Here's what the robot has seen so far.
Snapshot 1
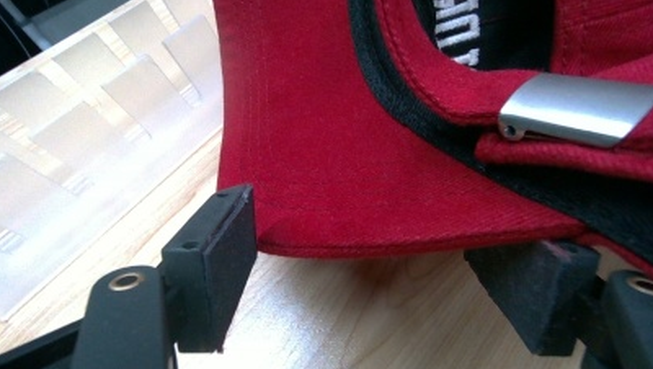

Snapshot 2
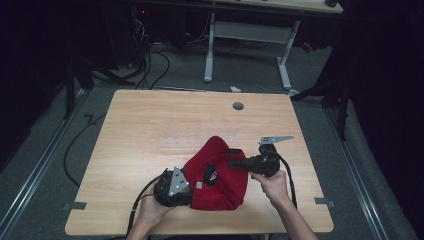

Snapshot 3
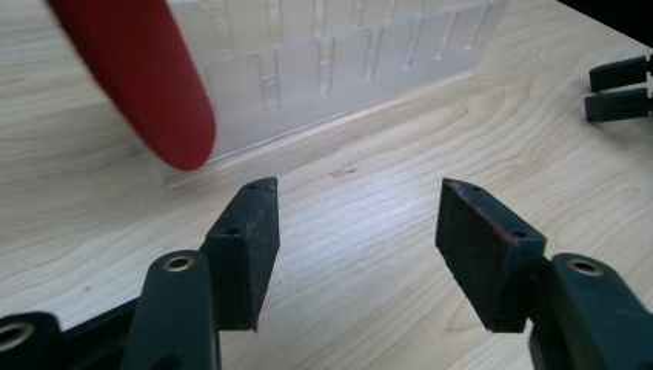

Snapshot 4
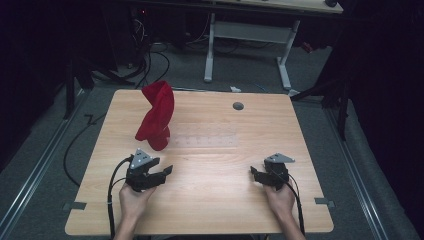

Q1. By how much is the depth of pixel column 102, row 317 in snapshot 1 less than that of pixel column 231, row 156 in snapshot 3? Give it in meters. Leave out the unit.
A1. 0.187

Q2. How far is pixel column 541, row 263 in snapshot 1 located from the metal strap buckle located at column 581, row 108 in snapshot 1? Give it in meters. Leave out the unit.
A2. 0.034

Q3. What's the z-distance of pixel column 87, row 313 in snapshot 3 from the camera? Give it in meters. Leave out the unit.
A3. 0.159

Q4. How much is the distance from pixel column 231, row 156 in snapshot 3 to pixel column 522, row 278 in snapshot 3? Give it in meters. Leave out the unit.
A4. 0.207

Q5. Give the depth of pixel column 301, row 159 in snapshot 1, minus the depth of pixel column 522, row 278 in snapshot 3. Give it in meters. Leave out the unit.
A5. 0.080

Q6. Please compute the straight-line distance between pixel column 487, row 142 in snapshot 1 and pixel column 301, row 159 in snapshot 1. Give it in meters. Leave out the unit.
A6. 0.084

